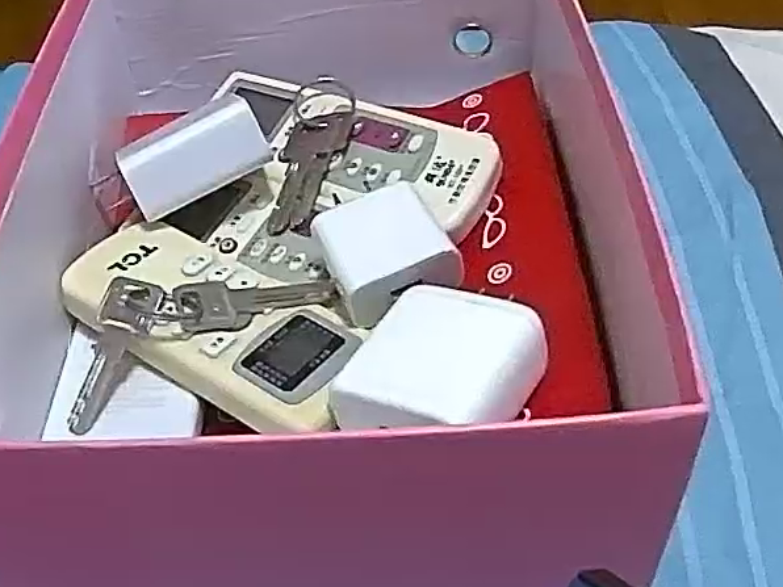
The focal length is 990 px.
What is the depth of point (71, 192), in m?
0.378
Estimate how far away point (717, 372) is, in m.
0.336
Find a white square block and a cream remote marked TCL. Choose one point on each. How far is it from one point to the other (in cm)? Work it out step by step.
White square block: at (380, 242), depth: about 33.7 cm
Cream remote marked TCL: at (271, 373), depth: about 32.6 cm
Offset across the image: about 5.9 cm
Depth offset = 33.7 - 32.6 = 1.1 cm
Distance = sqrt(offset across the image^2 + depth offset^2) = sqrt(5.9^2 + 1.1^2) = 6.0 cm
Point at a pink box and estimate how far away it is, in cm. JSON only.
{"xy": [329, 533], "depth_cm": 24.2}
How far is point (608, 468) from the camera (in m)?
0.215
